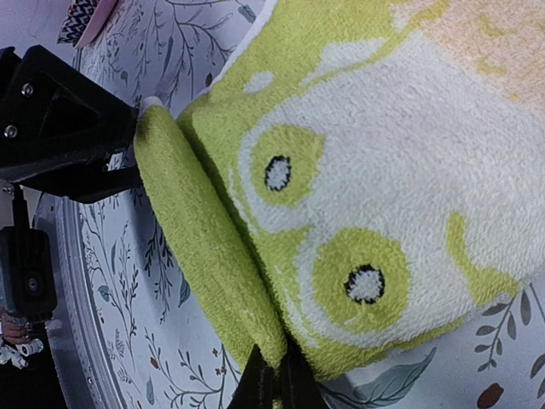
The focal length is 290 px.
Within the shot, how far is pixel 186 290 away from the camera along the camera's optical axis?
140 millimetres

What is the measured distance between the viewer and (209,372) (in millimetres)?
127

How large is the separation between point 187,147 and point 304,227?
0.184 feet

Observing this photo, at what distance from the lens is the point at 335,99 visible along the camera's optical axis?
2.96 inches

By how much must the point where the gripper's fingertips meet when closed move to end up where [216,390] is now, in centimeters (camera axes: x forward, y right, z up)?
(2.9, -3.0, -4.2)

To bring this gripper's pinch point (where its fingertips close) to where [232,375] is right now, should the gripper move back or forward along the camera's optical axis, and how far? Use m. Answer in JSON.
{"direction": "forward", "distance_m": 0.023}

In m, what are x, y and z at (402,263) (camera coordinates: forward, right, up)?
(0.063, 0.030, -0.014)

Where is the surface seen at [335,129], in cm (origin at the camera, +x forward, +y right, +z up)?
(7.5, 1.6, 1.9)

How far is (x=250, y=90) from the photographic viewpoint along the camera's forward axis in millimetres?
101

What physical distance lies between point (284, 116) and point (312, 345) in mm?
66

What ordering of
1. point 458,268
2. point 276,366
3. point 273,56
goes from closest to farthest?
point 458,268 → point 276,366 → point 273,56

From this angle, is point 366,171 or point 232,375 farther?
point 232,375

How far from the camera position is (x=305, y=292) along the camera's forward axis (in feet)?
0.249

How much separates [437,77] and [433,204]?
0.113 feet

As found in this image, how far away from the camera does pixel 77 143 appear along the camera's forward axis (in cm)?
9.8

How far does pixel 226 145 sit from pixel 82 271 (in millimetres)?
281

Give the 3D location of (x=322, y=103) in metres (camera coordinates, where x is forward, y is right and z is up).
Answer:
(0.077, 0.013, 0.027)

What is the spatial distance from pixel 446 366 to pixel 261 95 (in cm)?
10.3

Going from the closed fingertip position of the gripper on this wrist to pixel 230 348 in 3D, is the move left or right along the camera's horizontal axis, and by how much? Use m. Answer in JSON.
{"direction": "left", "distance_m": 0.017}

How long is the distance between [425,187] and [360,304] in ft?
0.107

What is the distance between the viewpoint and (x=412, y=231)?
62 millimetres

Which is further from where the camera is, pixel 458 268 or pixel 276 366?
pixel 276 366

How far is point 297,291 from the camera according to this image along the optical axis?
78 millimetres

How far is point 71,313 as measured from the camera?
0.305 m

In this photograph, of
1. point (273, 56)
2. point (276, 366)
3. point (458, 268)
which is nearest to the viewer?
point (458, 268)

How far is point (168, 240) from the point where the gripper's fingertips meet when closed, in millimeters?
61
